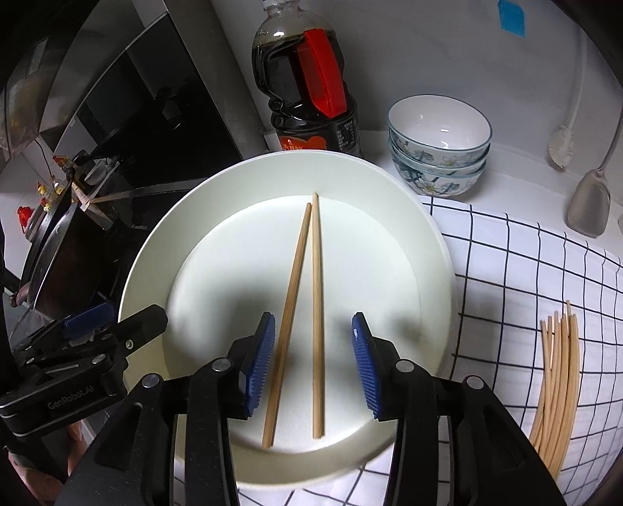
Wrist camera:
The distance from the camera to the spot at [236, 174] exceeds that to the spot at [405, 218] by 6.1 centimetres.
In camera coordinates, the spot at [119, 254] has a depth of 28.8 centimetres.
Looking through the camera, the spot at [212, 92] is about 22.4 centimetres away.
